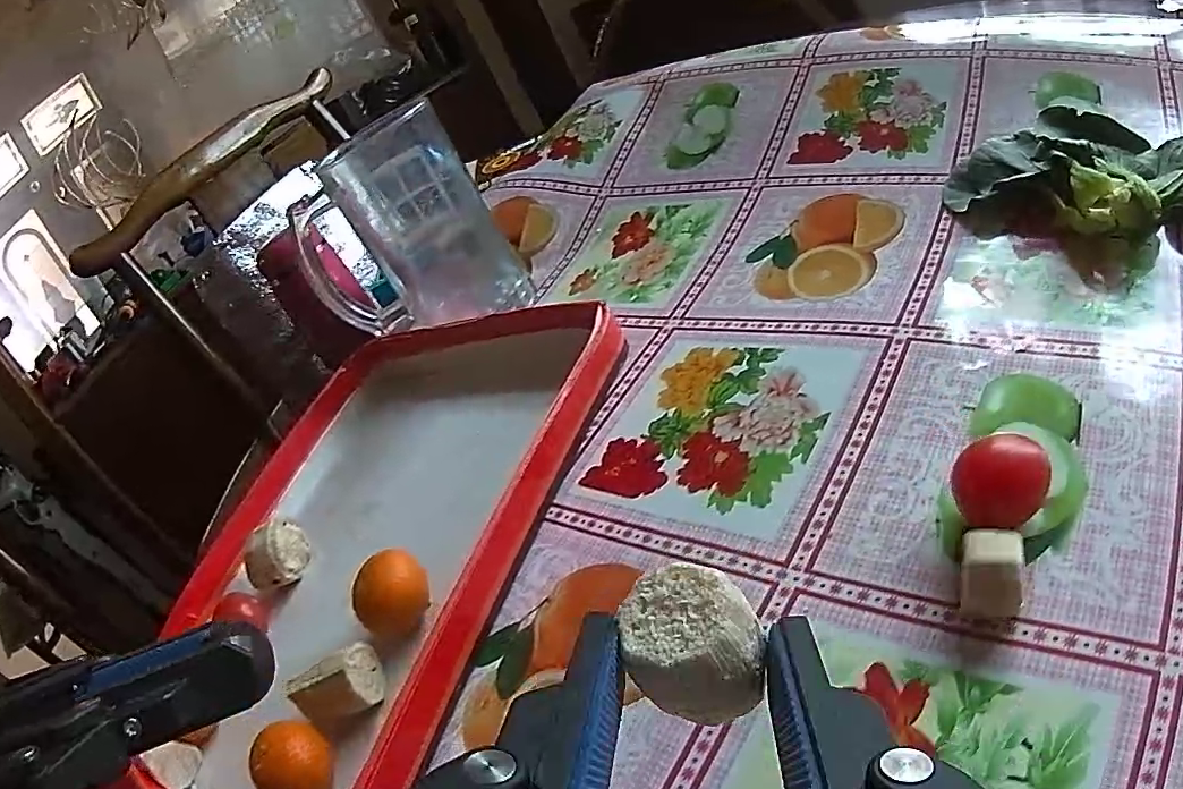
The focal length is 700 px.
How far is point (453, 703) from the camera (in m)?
0.24
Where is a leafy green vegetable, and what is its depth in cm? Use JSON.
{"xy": [1115, 185], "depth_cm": 25.1}
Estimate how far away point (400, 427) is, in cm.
38.1
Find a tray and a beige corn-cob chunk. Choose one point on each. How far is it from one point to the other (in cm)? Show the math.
Tray: at (549, 457), depth ≈ 28.0 cm
Beige corn-cob chunk: at (692, 658), depth ≈ 11.1 cm
Difference across the image ≈ 6.6 cm
Depth difference = 28.0 − 11.1 = 16.9 cm
Straight-line distance = √(difference across the image² + depth difference²) = √(6.6² + 16.9²) = 18.1 cm
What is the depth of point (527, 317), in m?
0.36
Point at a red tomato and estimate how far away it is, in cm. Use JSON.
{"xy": [1002, 480], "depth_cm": 18.6}
